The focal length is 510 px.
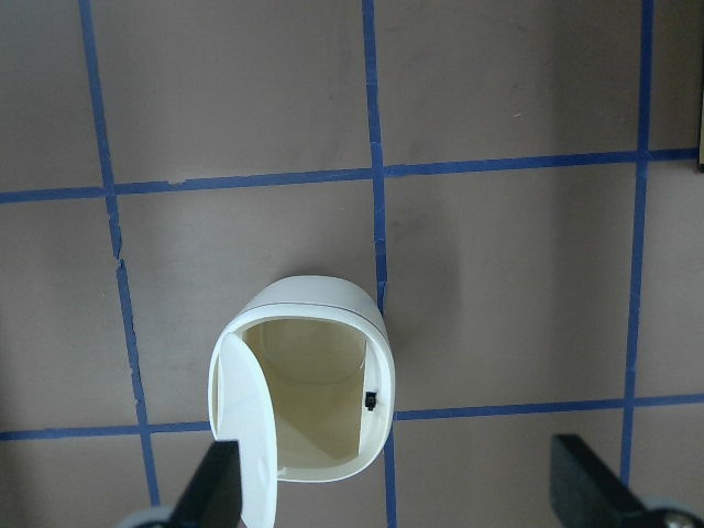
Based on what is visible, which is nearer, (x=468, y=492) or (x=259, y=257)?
(x=259, y=257)

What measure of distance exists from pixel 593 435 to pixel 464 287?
0.662 feet

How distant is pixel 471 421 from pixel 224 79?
1.290ft

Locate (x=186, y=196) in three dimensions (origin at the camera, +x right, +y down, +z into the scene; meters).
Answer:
(-0.155, -0.058, 0.459)

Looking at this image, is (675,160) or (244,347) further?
(675,160)

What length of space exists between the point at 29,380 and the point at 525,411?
0.49m

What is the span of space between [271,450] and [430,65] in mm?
334

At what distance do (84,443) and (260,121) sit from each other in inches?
14.46

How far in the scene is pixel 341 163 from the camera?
0.45 meters

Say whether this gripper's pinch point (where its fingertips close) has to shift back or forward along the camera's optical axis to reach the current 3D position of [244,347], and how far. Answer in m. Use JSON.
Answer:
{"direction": "forward", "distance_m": 0.143}

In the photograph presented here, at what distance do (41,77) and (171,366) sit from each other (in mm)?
283

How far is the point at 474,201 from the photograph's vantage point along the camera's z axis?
45.8cm

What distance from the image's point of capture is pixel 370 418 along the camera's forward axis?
1.178ft

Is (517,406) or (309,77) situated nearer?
(309,77)

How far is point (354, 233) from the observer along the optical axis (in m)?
0.47

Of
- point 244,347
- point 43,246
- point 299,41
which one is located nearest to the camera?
point 244,347

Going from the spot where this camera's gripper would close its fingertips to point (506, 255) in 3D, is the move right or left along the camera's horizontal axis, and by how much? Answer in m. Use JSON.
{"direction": "right", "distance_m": 0.125}

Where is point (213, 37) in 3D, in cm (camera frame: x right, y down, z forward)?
(-12.3, -18.9, 43.0)

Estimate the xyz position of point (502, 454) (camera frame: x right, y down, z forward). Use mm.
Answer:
(144, 195, 509)

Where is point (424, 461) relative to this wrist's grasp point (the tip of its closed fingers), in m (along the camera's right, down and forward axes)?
(0.055, 0.142, 0.351)

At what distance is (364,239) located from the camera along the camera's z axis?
18.35 inches

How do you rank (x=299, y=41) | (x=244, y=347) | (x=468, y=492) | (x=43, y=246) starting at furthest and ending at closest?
(x=468, y=492) > (x=43, y=246) > (x=299, y=41) > (x=244, y=347)

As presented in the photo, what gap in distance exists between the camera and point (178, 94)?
440mm

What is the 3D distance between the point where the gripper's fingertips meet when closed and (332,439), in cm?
26.6

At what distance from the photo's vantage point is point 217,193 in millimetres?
458

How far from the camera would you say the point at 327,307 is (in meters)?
0.35

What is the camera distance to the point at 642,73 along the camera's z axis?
0.43m
